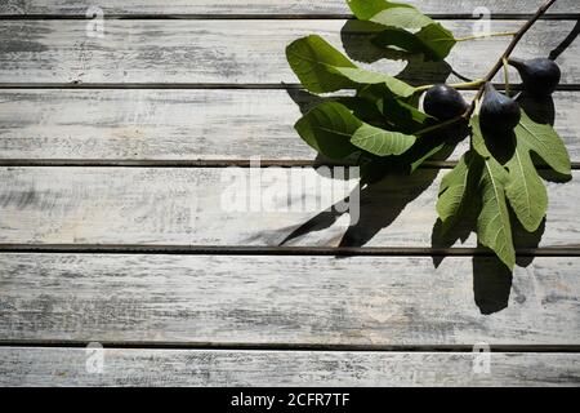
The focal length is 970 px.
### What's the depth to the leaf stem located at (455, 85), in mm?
970 mm

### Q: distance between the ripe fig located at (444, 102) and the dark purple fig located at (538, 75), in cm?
10 cm

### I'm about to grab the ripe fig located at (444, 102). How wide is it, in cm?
4 cm

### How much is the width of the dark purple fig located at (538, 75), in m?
0.04 m

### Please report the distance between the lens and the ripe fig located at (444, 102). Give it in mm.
936 mm

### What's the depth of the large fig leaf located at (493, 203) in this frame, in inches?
36 in

